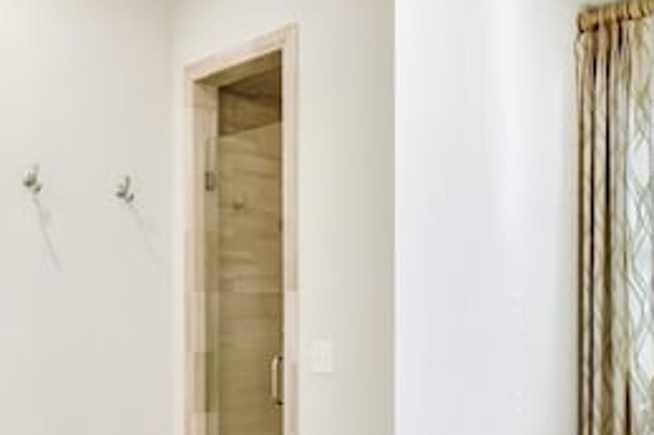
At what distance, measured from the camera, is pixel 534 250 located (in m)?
3.38

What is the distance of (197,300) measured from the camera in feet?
12.2

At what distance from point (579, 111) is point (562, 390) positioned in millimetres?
1348

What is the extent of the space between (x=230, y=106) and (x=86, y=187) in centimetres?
82

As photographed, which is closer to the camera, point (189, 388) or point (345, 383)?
point (345, 383)

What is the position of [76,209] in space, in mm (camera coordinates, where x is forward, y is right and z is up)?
(3525, -1065, 15)

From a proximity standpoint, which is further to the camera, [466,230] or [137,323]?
[137,323]

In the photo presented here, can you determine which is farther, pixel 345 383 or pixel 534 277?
pixel 534 277

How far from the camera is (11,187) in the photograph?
132 inches

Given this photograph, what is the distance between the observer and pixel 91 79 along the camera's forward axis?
11.9ft

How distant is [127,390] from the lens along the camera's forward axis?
3598 millimetres

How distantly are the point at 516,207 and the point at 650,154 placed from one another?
2.35ft

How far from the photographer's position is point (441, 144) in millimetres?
2943

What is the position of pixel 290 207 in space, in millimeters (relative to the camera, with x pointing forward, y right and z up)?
(3134, -133, 31)

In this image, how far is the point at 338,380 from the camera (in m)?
2.88

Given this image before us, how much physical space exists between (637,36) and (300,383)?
2194mm

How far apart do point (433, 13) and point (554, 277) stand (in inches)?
52.7

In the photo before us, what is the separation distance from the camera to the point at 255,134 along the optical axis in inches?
160

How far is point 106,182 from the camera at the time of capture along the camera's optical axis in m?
3.63

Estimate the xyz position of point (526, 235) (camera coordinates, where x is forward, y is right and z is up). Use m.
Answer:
(3.34, 0.90, -0.08)

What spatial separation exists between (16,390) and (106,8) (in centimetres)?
172
